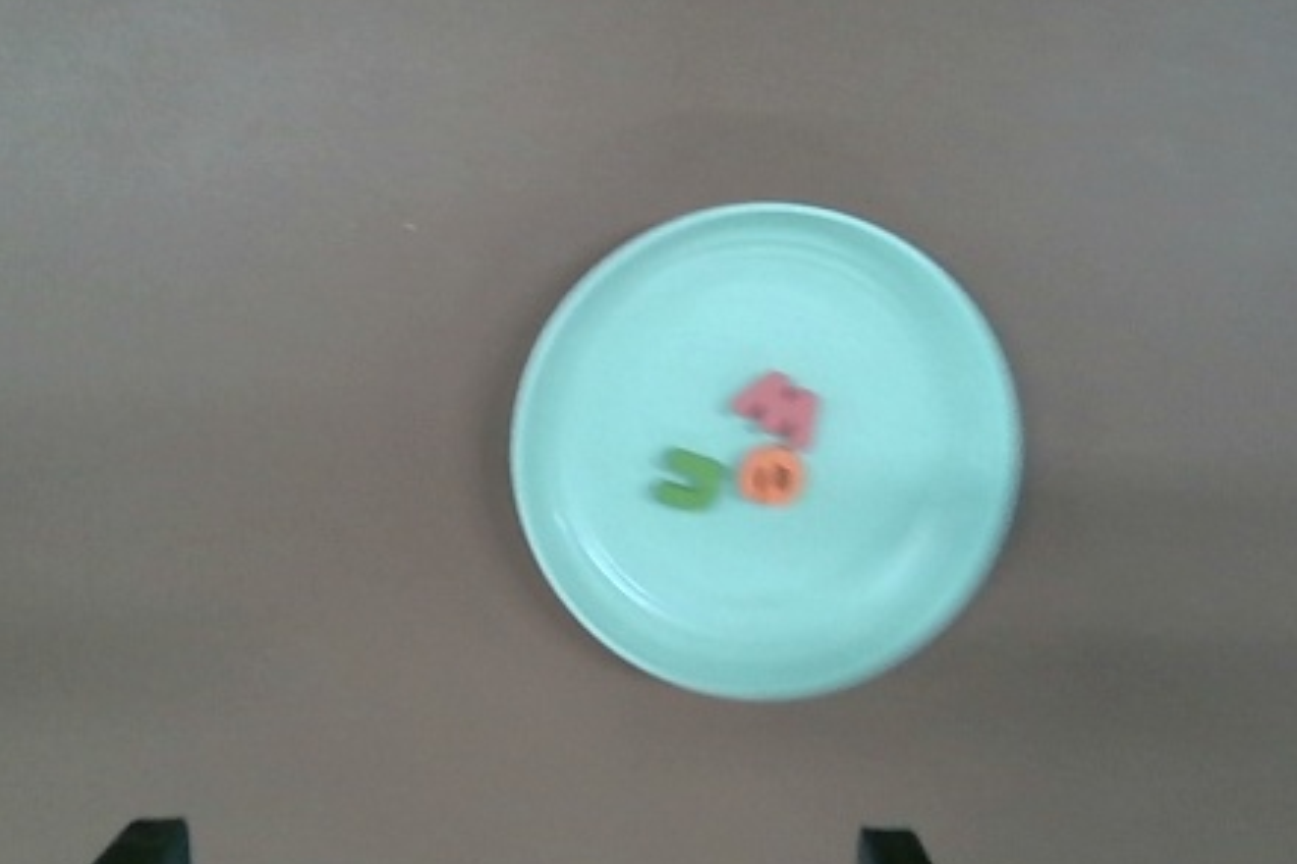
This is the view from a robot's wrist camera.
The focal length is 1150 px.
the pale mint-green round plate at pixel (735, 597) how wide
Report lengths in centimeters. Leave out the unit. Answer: 20.2
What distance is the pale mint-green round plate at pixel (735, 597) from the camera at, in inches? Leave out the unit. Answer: 18.9
